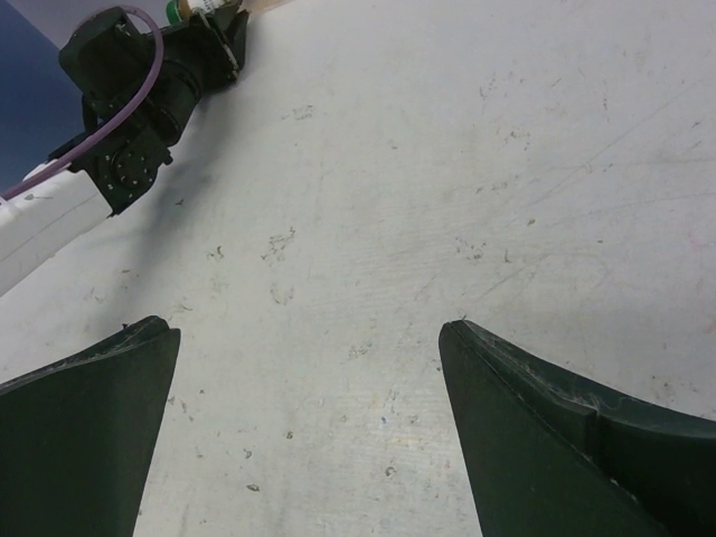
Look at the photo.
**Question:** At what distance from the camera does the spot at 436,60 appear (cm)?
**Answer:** around 42.3 centimeters

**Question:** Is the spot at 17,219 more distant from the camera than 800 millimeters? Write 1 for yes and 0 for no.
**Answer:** 0

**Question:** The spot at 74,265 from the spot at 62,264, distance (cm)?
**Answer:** around 2.6 centimeters

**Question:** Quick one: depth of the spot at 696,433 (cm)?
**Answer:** around 6.4 centimeters

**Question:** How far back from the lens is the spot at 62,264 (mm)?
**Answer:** around 549 millimeters

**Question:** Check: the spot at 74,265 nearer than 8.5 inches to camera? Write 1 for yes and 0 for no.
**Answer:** 0

